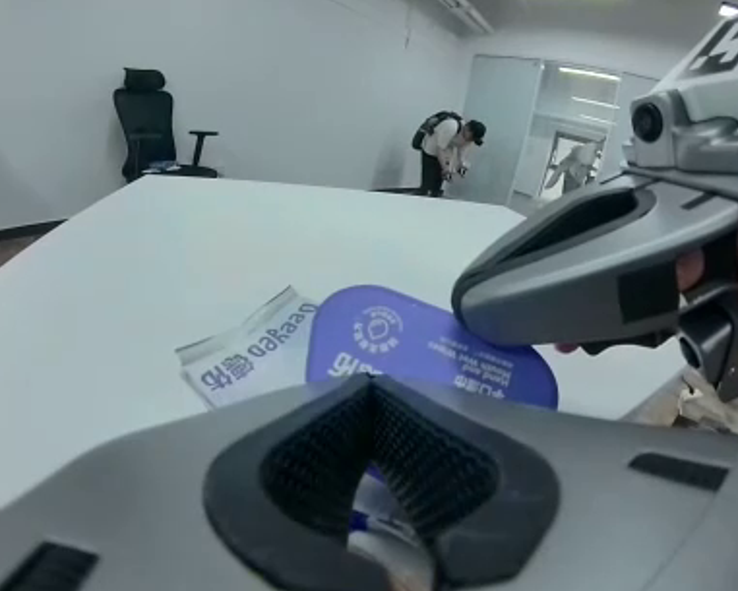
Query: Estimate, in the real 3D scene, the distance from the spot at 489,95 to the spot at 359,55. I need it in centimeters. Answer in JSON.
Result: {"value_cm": 235.3}
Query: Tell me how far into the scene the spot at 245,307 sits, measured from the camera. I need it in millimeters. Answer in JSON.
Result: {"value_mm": 228}
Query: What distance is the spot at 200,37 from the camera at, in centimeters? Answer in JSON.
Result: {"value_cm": 150.3}
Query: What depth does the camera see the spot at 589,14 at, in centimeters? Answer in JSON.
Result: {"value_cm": 226.6}
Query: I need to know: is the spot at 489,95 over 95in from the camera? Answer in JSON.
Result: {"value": true}
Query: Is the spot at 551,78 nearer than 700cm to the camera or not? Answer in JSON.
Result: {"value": true}
